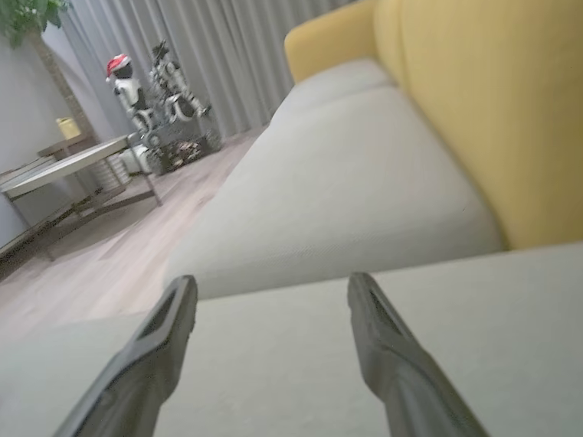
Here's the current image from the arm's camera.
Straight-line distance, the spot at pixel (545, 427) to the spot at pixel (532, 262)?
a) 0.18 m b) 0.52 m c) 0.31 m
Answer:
a
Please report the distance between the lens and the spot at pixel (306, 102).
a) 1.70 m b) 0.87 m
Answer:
a
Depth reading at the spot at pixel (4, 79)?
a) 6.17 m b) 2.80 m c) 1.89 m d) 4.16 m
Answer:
b
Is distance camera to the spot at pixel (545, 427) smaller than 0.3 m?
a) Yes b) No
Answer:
a
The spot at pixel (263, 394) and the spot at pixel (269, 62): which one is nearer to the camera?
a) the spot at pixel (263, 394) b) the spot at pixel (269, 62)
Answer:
a
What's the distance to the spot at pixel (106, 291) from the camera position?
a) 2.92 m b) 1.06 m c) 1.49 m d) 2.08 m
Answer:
c
